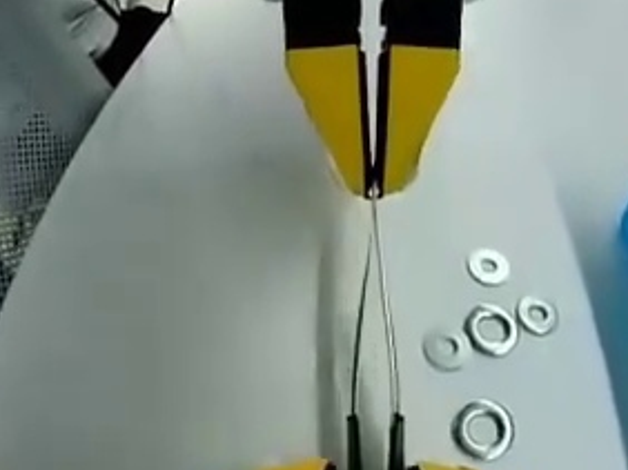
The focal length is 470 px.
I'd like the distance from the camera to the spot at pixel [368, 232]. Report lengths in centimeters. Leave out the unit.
18.1

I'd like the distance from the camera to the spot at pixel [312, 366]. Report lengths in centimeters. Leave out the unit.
14.6

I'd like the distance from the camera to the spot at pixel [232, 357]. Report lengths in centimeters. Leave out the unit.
14.9

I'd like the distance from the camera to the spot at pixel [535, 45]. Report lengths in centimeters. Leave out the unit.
28.9

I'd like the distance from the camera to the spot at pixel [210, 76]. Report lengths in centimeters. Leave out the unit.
26.1

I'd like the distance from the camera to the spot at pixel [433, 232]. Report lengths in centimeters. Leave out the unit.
17.9

